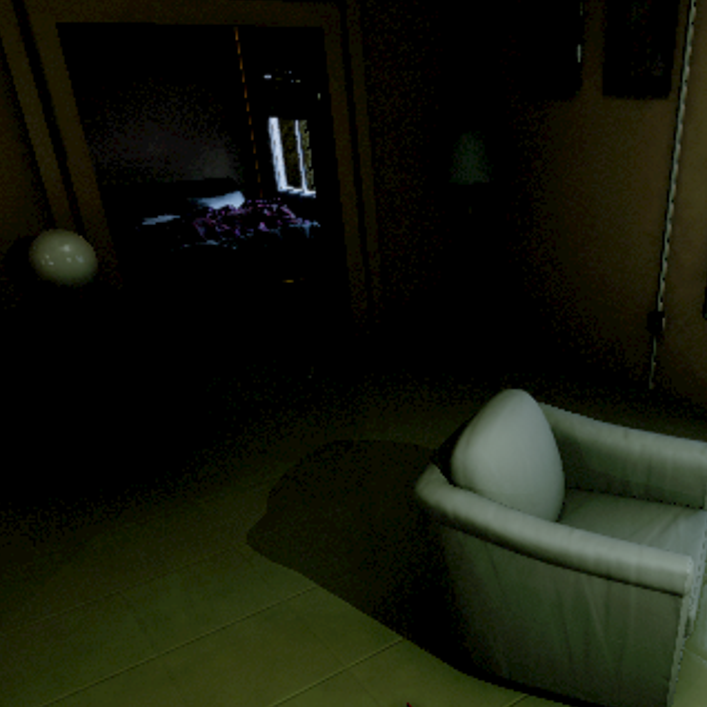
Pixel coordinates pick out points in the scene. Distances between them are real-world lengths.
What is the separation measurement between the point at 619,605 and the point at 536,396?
9.24 feet

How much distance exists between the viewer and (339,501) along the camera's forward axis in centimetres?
353

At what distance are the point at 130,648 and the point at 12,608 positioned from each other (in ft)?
2.08

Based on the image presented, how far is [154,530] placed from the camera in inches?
136

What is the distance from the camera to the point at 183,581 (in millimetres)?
3017

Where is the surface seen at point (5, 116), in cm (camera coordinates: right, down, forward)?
(-171, -112, 425)

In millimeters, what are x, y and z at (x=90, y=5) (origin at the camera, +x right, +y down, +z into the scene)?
(-1281, -1690, 4309)

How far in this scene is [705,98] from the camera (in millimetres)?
3900

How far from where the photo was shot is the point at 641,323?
14.8 ft

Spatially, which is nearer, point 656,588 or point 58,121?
point 656,588

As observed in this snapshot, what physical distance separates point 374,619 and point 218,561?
837mm

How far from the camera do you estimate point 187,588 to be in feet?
9.73

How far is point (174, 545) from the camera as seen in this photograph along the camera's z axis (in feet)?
10.8

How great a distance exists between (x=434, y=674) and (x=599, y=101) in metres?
3.66

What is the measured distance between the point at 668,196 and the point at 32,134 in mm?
3470

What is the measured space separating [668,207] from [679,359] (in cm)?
90

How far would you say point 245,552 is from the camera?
318 centimetres

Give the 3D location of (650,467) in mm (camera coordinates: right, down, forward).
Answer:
(1050, 403, 2364)

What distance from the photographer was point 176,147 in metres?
8.70
